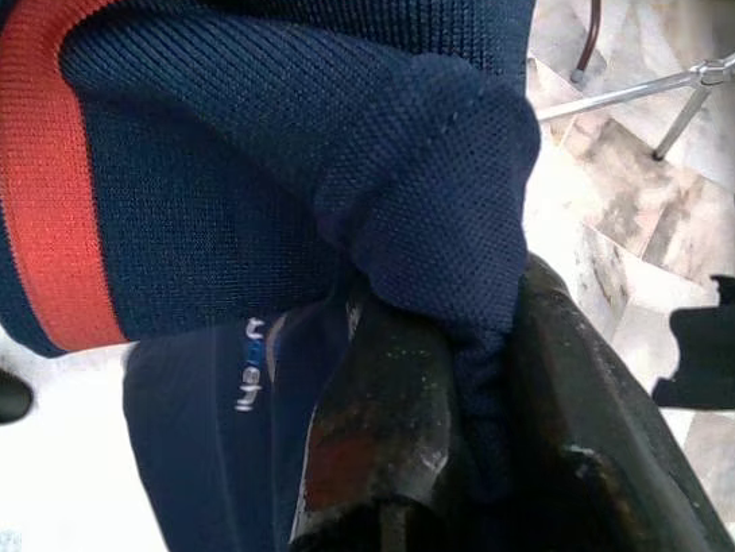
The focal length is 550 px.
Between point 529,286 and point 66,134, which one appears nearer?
point 529,286

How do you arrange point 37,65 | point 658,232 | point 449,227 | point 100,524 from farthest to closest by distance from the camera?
point 658,232, point 100,524, point 37,65, point 449,227

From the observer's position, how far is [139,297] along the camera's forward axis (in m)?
0.10

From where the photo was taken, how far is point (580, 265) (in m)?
1.19

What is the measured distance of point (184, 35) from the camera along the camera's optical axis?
0.08 meters

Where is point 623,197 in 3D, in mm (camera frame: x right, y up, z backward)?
(599, 182, -1273)

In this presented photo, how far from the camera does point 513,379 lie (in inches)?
2.41

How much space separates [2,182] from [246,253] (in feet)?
0.13

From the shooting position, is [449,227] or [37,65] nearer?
[449,227]

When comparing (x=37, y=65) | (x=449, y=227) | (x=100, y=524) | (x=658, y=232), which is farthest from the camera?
(x=658, y=232)

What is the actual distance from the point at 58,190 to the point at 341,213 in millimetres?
54

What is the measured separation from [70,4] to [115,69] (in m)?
0.01

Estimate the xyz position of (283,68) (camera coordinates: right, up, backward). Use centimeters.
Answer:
(-1.1, 2.7, -7.1)

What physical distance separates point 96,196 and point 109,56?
2.4cm

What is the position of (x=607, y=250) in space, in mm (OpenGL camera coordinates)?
(540, 57, -1226)

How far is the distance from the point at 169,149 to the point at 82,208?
0.02 metres

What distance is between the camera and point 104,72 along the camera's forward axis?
0.270 ft

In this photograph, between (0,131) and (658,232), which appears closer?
(0,131)

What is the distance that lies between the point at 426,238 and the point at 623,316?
1.28 metres

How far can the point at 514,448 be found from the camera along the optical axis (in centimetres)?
6.0

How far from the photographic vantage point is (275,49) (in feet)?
0.24

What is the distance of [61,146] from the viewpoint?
0.293 feet

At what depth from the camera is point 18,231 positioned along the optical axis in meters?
0.09
